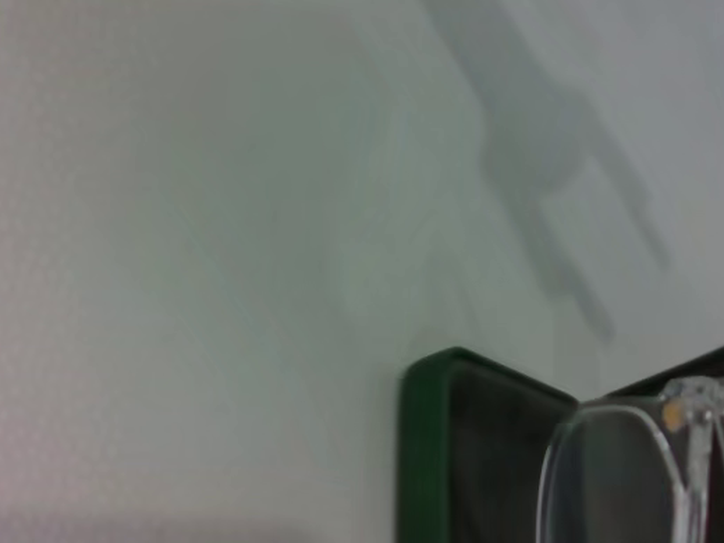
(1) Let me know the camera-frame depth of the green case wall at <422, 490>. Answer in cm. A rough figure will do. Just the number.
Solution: 21
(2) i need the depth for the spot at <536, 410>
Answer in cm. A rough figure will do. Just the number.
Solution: 25
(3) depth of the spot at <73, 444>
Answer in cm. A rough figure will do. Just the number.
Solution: 16
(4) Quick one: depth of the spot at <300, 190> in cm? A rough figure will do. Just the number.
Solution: 23
